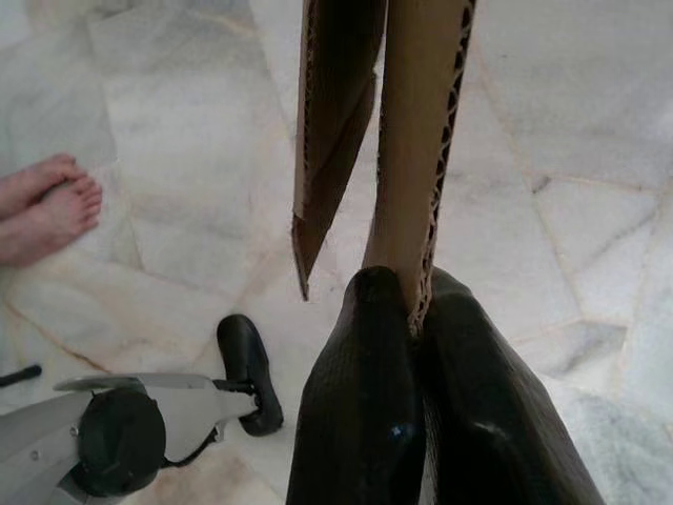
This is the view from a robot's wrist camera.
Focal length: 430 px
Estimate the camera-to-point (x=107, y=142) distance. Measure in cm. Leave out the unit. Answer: 80.4
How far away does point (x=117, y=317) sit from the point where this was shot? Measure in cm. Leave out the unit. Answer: 76.5
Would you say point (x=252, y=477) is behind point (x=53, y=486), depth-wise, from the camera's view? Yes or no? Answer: Yes
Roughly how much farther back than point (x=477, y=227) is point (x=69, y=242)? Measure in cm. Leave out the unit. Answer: 15.2
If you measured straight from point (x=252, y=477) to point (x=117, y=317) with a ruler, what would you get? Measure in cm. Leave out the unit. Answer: 36.7
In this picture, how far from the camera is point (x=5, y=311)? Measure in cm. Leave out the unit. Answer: 83.1
